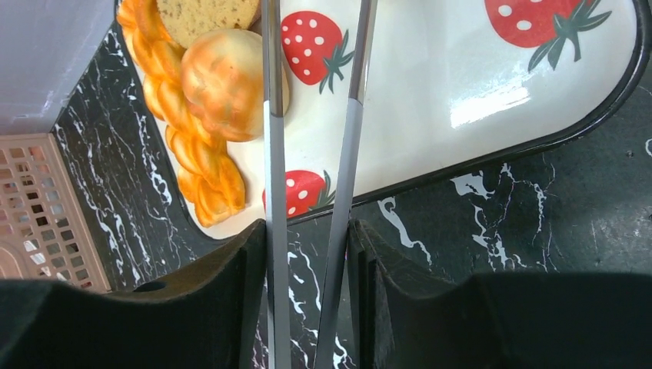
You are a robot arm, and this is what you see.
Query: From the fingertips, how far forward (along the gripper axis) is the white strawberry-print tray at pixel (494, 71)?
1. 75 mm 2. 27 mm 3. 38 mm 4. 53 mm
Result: 1
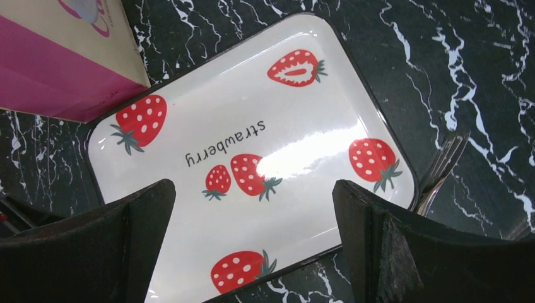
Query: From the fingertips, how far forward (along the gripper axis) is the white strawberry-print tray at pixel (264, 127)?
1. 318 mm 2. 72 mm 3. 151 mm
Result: 3
